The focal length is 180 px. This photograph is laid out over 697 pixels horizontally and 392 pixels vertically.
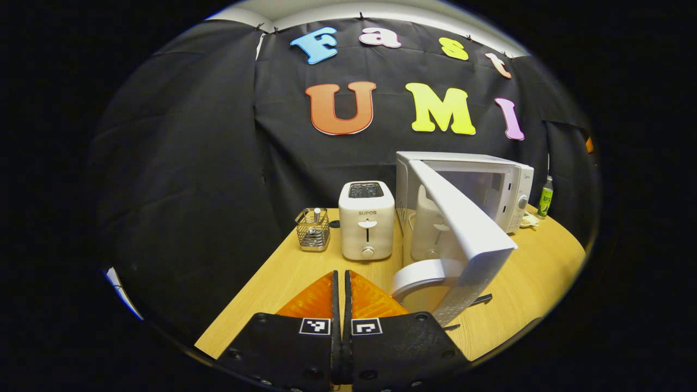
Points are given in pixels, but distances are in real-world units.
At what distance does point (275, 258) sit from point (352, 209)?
0.812ft

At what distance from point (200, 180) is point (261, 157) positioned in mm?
299

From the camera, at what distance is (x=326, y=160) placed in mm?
709

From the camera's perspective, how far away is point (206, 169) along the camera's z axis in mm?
466

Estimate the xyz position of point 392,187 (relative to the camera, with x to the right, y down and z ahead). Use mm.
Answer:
(193, -61, 725)

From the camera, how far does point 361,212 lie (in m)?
0.339

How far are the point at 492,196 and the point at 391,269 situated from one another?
0.378m

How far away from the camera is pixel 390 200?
1.155ft

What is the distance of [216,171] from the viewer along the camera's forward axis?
508mm

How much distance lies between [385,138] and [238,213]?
0.701 metres

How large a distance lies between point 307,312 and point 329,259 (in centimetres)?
32.9

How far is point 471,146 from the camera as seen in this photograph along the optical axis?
633 mm

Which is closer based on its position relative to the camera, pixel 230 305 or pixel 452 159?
pixel 230 305

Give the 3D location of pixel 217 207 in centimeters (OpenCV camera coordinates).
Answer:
(-49.1, 3.3, 52.7)

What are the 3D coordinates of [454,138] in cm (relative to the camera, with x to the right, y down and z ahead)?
(48.6, -31.4, 63.8)

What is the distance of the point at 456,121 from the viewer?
0.609m

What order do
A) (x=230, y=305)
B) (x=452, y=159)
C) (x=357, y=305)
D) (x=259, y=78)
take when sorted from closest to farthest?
(x=357, y=305)
(x=230, y=305)
(x=452, y=159)
(x=259, y=78)

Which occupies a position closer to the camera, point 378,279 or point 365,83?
point 378,279

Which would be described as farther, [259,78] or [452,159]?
[259,78]

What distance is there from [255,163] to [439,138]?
2.643ft

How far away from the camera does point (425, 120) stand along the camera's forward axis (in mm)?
633

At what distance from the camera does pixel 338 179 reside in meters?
0.729

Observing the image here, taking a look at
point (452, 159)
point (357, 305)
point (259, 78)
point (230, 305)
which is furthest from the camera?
point (259, 78)
